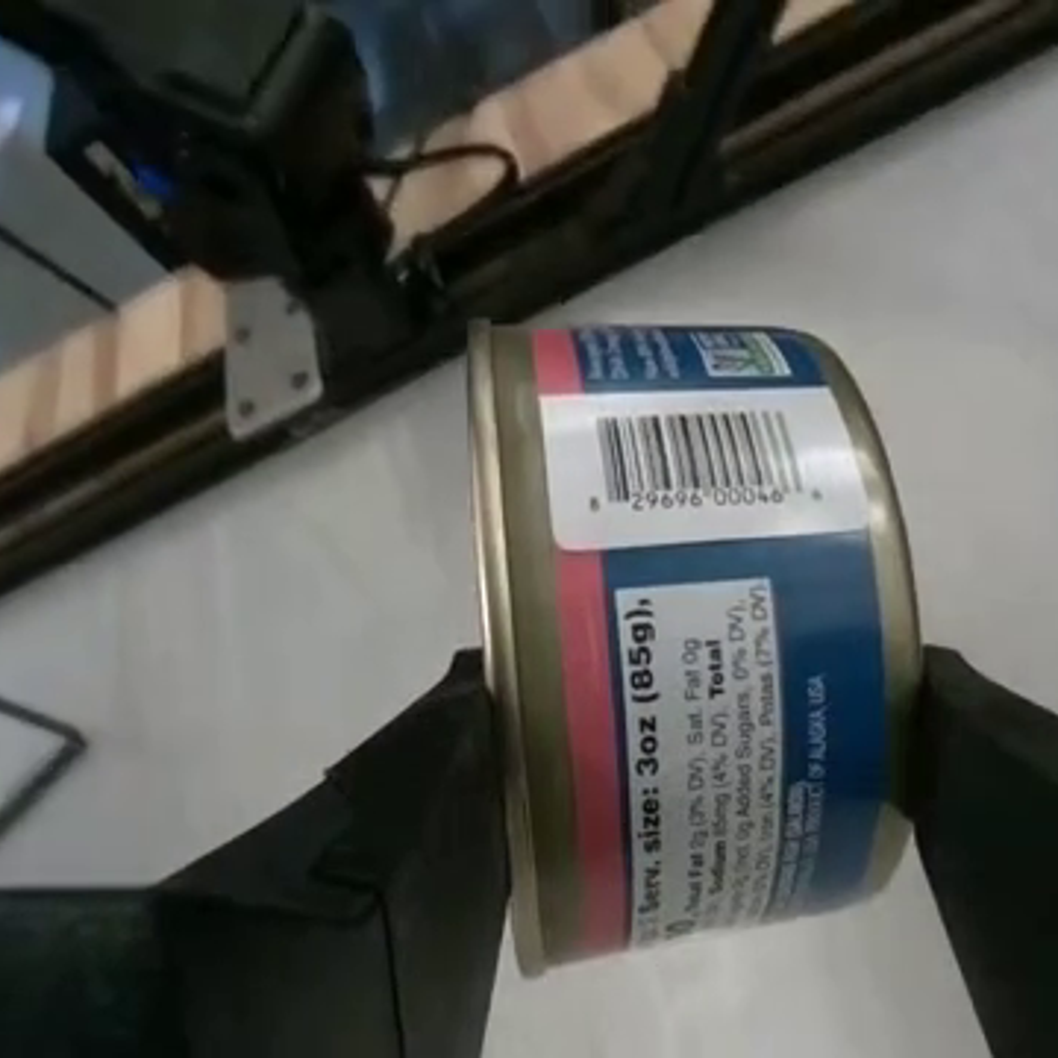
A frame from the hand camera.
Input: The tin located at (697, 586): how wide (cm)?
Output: Approximately 4.2 cm.
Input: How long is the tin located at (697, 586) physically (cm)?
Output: Approximately 6.4 cm.
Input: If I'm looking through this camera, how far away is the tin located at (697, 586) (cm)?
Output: Approximately 8.8 cm.
